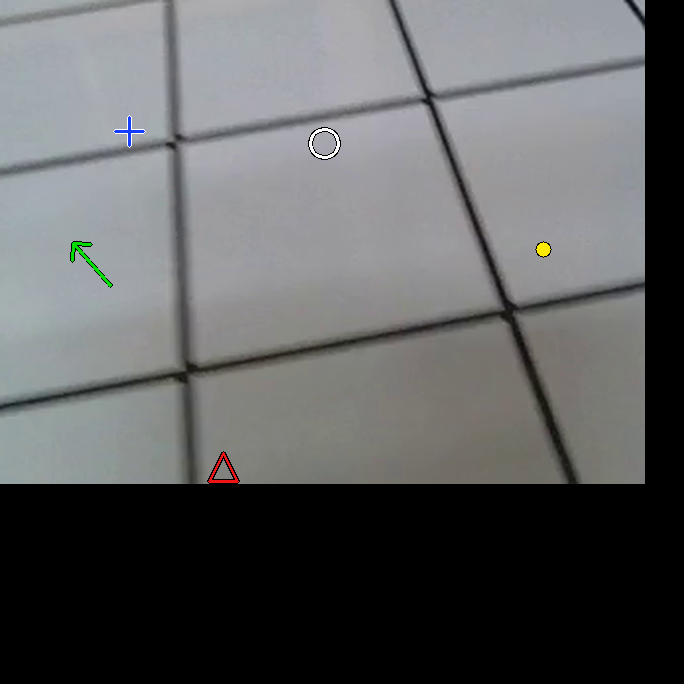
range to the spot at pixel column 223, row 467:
21.8 cm
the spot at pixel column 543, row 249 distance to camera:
25.3 cm
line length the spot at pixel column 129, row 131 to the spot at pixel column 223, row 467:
14.4 cm
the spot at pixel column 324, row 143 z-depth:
29.2 cm
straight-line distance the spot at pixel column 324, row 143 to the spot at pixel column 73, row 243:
9.7 cm
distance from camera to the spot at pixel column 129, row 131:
30.5 cm
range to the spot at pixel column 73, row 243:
27.2 cm
